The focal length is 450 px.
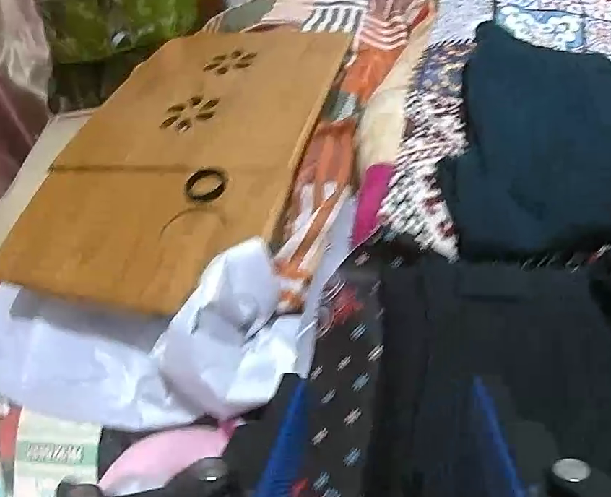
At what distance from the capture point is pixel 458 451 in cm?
17.5

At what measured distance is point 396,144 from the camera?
0.37m

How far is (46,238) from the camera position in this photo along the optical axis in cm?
41.3

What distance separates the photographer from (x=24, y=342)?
0.43 m

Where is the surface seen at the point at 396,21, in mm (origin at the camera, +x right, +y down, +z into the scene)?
(155, -438, 760)

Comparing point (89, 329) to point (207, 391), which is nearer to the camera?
point (207, 391)

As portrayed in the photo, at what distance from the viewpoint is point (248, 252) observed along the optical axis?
0.34m

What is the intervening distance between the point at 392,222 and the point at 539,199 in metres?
0.12

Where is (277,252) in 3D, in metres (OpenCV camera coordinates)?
(-0.025, 0.003, 0.403)

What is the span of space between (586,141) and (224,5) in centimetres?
85.9

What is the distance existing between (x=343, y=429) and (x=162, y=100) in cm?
48.3

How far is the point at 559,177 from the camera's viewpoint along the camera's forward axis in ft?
1.03

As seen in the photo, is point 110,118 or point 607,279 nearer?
point 607,279

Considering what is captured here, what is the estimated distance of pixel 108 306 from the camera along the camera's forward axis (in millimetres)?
355

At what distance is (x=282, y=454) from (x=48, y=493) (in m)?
0.38

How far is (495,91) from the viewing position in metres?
0.40

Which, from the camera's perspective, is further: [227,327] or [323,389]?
[227,327]

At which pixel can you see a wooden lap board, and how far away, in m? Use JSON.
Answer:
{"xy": [173, 177], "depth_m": 0.436}

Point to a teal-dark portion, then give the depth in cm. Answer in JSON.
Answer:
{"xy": [563, 148], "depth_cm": 33.6}
